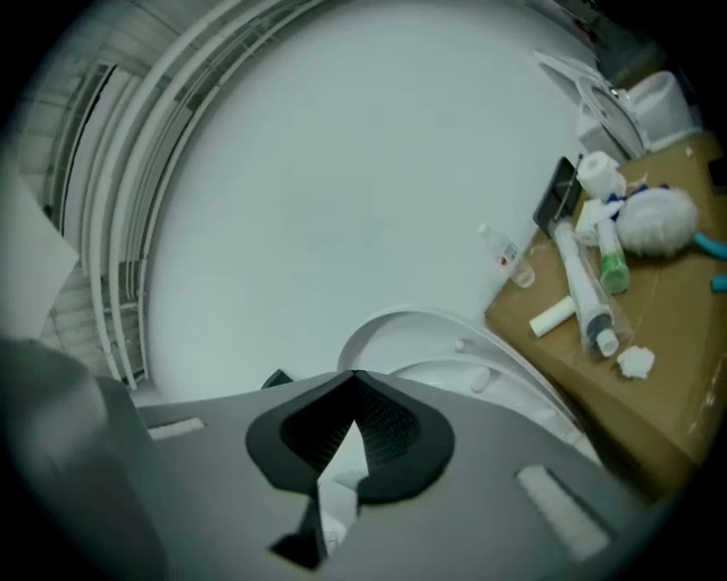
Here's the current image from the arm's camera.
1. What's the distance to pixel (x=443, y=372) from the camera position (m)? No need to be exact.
0.30
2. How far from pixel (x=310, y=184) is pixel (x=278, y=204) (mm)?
144
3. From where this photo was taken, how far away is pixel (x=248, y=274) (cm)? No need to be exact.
63
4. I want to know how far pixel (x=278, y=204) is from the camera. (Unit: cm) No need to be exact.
56
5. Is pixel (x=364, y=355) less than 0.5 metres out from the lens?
Yes.
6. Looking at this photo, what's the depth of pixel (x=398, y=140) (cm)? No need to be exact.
46
